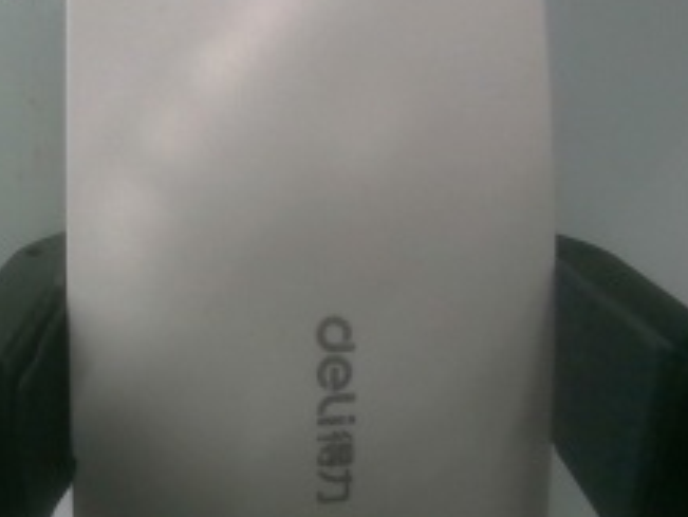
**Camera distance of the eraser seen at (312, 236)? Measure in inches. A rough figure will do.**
3 inches

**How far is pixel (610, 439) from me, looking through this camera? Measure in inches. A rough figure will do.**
3 inches

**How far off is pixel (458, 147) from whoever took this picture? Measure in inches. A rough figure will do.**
4 inches

